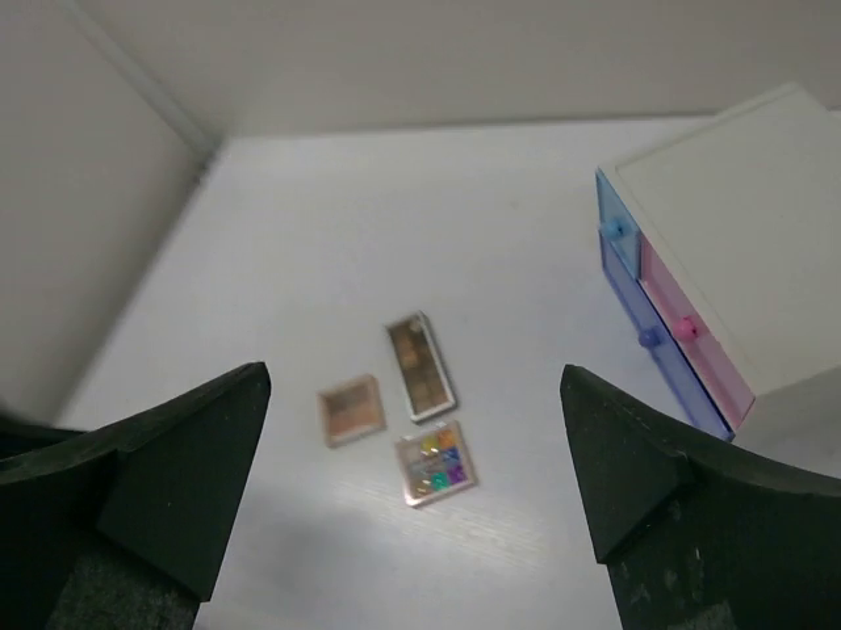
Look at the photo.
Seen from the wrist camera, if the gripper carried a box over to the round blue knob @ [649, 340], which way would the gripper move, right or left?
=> right
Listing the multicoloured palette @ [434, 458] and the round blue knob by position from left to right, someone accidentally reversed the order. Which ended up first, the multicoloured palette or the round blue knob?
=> the round blue knob
